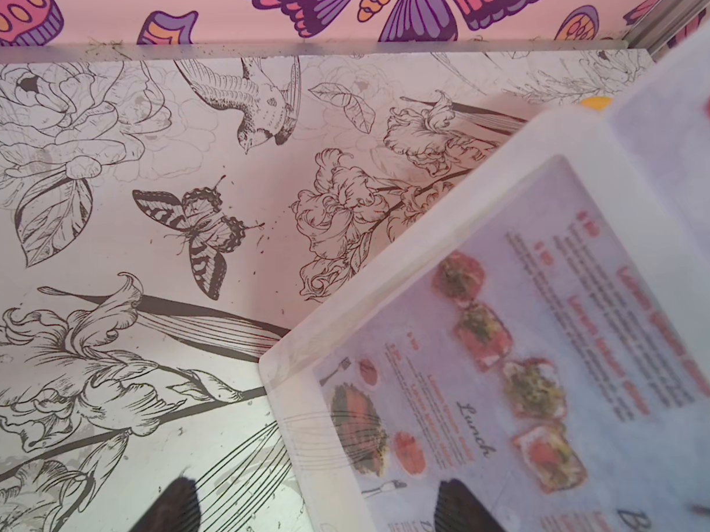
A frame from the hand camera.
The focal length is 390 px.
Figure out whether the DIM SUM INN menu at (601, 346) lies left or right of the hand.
The DIM SUM INN menu at (601, 346)? right.
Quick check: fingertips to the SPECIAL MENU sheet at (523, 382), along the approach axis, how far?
Close to 1.0 inches.
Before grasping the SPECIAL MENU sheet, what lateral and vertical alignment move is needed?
Jog 2.3 inches to the right and 0.5 inches up.
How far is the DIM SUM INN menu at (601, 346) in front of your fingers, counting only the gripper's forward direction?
0.6 inches ahead.
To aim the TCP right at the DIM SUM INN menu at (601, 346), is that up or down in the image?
Move up in the image.
